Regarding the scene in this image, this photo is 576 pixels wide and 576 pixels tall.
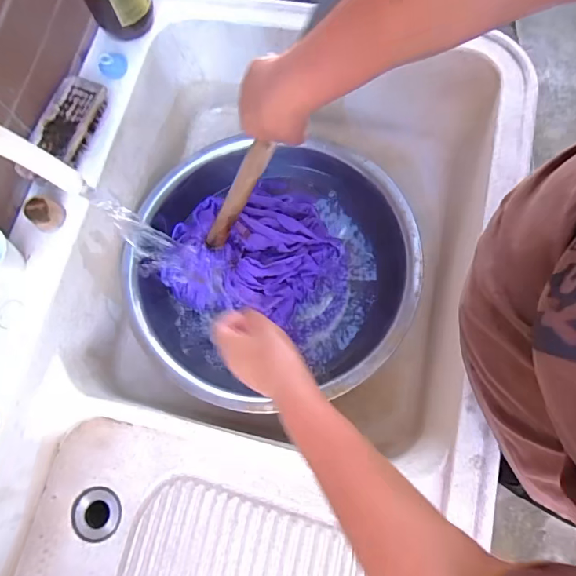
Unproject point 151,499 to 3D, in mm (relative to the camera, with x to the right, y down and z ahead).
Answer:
(-172, 267, 550)

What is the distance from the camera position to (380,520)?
286mm

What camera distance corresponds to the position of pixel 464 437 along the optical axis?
0.45 metres

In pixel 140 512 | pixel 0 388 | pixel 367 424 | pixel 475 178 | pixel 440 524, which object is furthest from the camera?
pixel 475 178

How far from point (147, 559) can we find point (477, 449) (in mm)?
405

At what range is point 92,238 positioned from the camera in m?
0.57

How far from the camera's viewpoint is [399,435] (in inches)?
24.31

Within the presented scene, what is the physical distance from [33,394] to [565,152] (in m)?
0.58

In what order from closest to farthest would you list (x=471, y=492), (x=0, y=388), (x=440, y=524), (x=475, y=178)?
(x=440, y=524) → (x=471, y=492) → (x=0, y=388) → (x=475, y=178)

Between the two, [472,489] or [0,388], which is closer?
[472,489]

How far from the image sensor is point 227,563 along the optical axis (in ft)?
1.63

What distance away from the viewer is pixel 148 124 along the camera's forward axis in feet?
2.12

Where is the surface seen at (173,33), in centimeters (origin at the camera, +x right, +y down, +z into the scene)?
(-16.5, -36.8, 63.0)

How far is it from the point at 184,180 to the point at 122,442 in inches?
15.03

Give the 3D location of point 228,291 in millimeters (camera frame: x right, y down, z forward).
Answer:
(-86, 5, 634)

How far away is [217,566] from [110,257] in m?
0.41

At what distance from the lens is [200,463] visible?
1.800 ft

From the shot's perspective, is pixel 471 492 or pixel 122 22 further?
pixel 122 22

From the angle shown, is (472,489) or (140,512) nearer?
(472,489)

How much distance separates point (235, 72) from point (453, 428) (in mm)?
644

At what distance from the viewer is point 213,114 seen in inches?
30.70

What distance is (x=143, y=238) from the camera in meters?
0.52

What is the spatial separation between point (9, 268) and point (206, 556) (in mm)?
406
